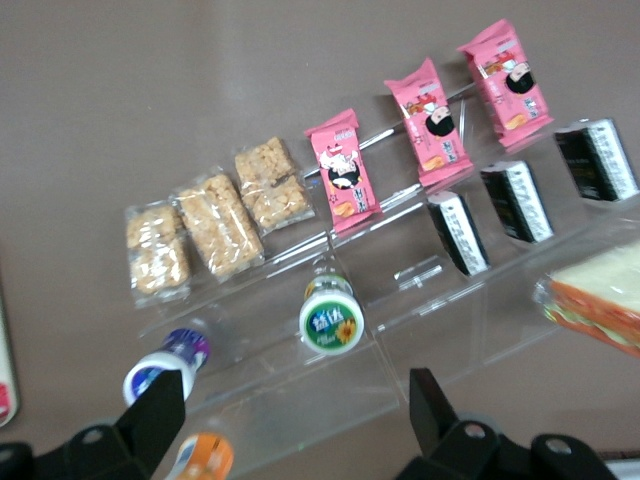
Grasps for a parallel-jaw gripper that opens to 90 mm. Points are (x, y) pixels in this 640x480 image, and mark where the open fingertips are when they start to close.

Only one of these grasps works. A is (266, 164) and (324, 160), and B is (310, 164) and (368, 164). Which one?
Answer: B

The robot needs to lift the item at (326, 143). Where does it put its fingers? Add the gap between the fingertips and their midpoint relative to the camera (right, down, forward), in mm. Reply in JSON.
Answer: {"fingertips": [[314, 183], [371, 166]], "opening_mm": 68, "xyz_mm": [21, -75, 442]}

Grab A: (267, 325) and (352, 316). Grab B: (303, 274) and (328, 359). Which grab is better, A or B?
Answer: B

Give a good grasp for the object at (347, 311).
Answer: [[291, 315], [371, 311]]

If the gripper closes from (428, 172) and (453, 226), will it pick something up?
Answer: No

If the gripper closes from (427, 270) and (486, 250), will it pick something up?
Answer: No

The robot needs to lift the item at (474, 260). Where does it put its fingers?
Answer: [[409, 196], [470, 187]]

